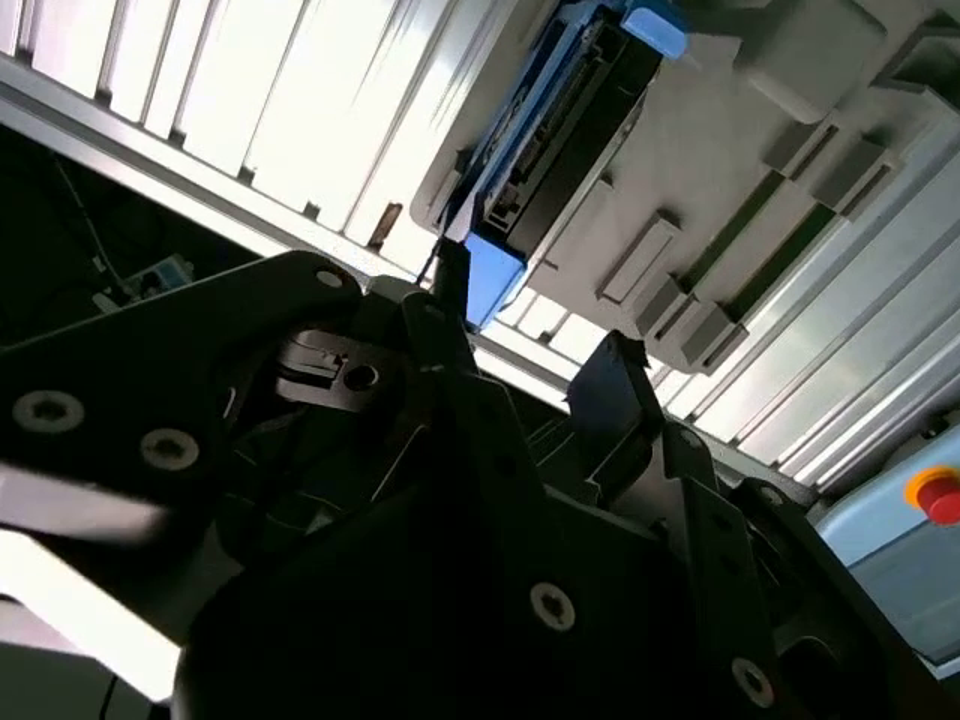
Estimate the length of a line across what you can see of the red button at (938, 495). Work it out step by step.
True size ≈ 2.8 cm
Edges: (938, 479), (938, 524)
Apparent size = 524 - 479 = 45 px
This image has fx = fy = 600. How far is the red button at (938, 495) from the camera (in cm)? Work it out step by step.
Depth = focal length · true size / apparent size = 600 · 2.8 / 45 = 37.3 cm
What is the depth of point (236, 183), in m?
0.33
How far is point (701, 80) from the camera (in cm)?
29.1
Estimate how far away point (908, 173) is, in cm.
31.8
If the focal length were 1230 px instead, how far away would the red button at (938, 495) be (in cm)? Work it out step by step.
Depth = focal length · true size / apparent size = 1230 · 2.8 / 45 = 76.5 cm
